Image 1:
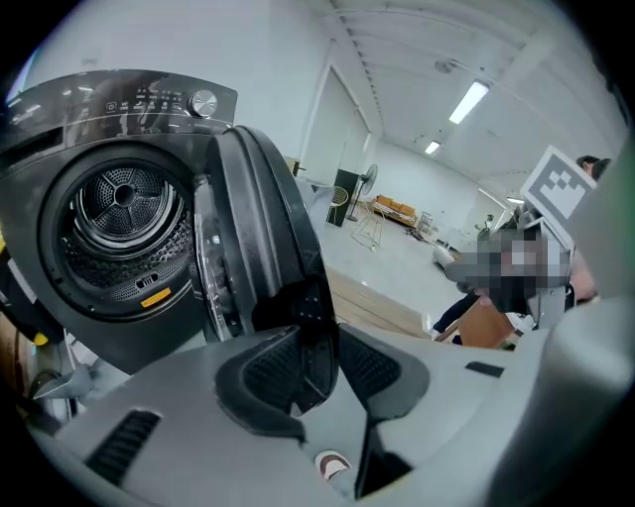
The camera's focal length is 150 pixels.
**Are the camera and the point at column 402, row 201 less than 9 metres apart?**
yes

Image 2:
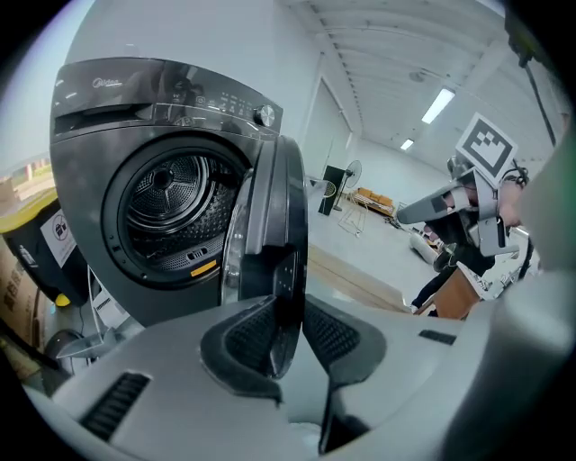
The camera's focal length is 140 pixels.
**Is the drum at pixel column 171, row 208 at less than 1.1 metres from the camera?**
yes

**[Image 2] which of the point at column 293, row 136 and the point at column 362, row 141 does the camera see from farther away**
the point at column 362, row 141

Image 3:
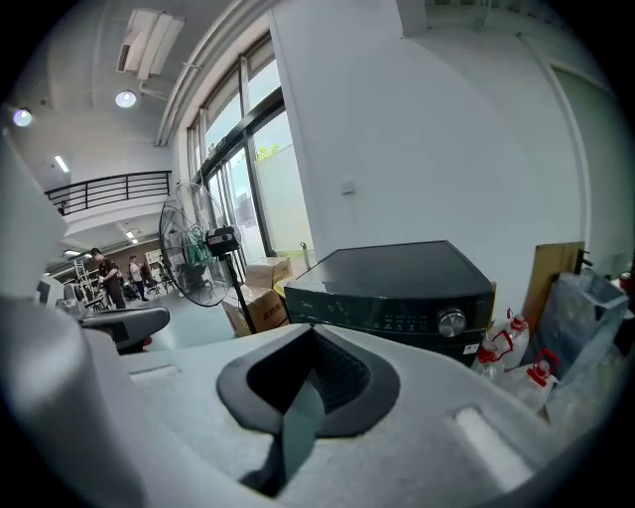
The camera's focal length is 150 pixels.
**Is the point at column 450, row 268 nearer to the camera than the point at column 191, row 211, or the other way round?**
the point at column 450, row 268

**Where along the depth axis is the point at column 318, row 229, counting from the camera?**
1.20 metres

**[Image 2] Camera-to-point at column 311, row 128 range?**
2.02 metres

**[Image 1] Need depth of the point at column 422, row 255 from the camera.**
3.08 metres

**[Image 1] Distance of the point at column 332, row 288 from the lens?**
1.15 metres

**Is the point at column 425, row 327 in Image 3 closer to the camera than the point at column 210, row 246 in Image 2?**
yes

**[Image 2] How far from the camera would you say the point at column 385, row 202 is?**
4.75 metres

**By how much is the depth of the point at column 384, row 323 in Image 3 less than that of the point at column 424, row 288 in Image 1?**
1.59 metres

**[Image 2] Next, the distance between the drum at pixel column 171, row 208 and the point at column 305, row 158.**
2.29 metres

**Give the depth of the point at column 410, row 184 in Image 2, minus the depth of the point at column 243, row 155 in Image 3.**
2.18 metres

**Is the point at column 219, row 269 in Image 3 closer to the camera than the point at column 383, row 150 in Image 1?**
yes

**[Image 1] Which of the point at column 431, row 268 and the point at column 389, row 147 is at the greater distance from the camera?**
the point at column 389, row 147

